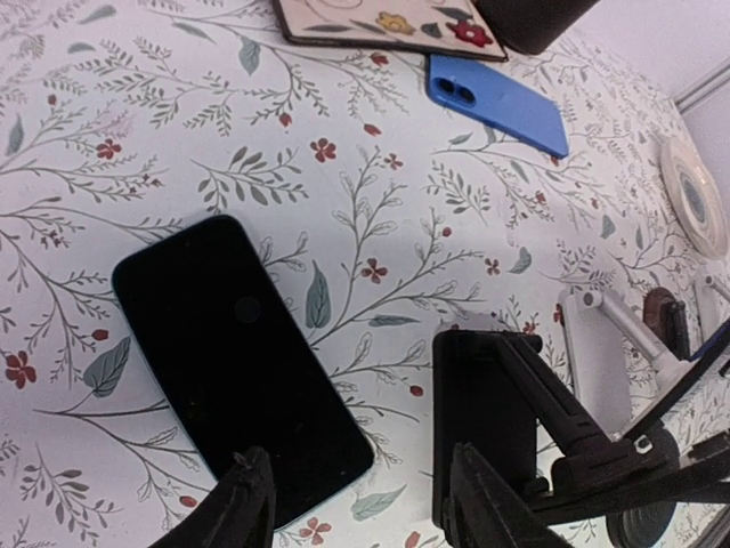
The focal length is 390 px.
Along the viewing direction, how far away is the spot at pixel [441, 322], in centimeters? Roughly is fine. That's 22 centimeters.
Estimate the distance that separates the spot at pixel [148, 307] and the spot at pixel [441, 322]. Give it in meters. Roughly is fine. 0.16 meters or so.
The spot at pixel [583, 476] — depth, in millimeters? 114 millimeters.
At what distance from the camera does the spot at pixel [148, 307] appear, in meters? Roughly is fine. I'd estimate 0.16 meters.
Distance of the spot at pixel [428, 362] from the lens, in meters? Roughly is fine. Somewhere near 0.21 meters.
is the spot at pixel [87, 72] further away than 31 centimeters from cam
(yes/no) no
